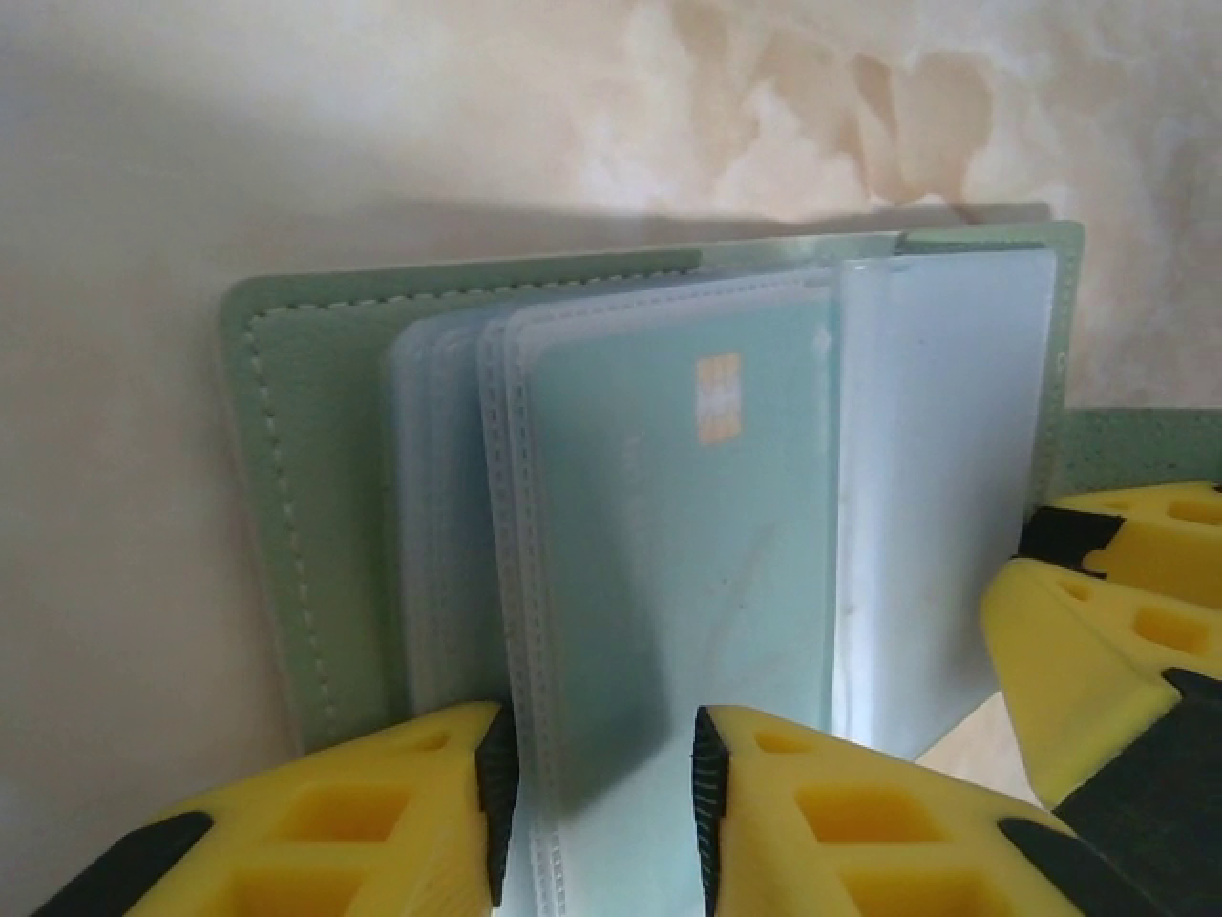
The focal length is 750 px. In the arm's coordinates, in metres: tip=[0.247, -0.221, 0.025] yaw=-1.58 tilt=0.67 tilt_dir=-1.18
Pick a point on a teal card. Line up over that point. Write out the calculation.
Teal card: at (669, 535)
Where the gripper would land: (602, 737)
Error right in the image: about 0.010 m
Error up in the image: about 0.024 m
Image right, in the arm's axes = (cos(yaw), sin(yaw)) = (cos(-1.58), sin(-1.58)) = (-0.009, -1.000)
Image up, in the arm's axes = (-sin(yaw), cos(yaw)) = (1.000, -0.009)
Move = error right * image right + error up * image up = 0.010 * (-0.009, -1.000) + 0.024 * (1.000, -0.009) = (0.024, -0.010) m
Goal = tip + move = (0.247, -0.221) + (0.024, -0.010) = (0.271, -0.231) m
Length of the move = sqrt(0.024^2 + (-0.010)^2) = 0.026 m
Lined up before the move (within 0.02 m)? 0.026 >= 0.02, so no
